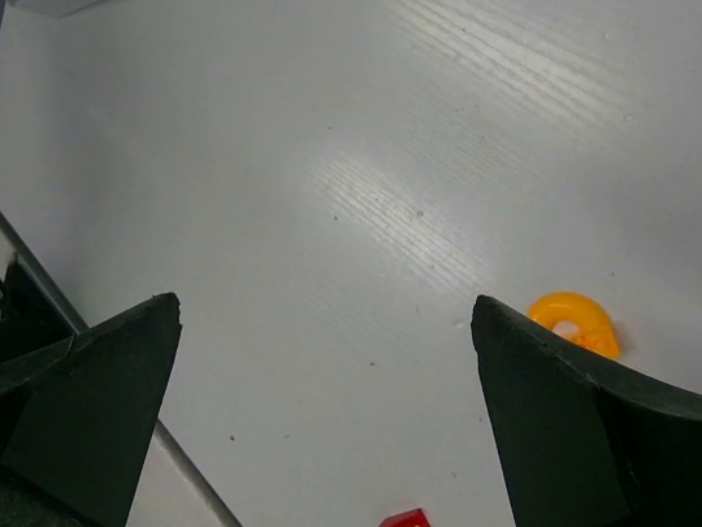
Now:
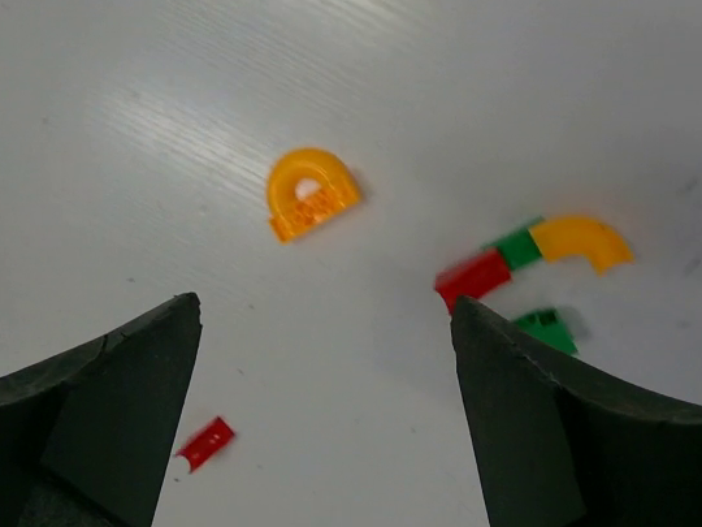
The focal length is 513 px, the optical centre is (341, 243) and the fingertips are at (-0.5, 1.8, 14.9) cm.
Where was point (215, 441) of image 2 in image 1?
out of view
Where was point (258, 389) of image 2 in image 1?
[466, 497]
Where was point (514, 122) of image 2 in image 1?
out of view
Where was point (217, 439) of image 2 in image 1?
out of view
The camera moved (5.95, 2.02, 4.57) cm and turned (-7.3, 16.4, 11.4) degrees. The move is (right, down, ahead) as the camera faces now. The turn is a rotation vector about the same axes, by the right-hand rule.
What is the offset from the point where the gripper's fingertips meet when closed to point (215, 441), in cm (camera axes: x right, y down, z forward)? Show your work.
Same point in image 1: out of view, so can't triangulate
Depth ≈ 31.6 cm
Right of the camera ≈ -7.9 cm
Down from the camera ≈ 12.3 cm
From the fingertips = (right, down, depth) − fingertips = (-7.9, 12.3, 31.6) − (-0.5, 1.8, 14.9) = (-7.4, 10.5, 16.7) cm
Between the fingers? no
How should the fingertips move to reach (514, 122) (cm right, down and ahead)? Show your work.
Same point in image 1: out of view, so can't triangulate
Depth ≈ 22.7 cm
Right of the camera = (x − centre x) × depth / focal length = (514 − 341) × 22.7 / 513 = 7.7 cm
Down from the camera = (y − centre y) × depth / focal length = (122 − 243) × 22.7 / 513 = -5.4 cm
From the fingertips = (right, down, depth) − fingertips = (7.7, -5.4, 22.7) − (-0.5, 1.8, 14.9) = (8.2, -7.2, 7.8) cm
Between the fingers? no
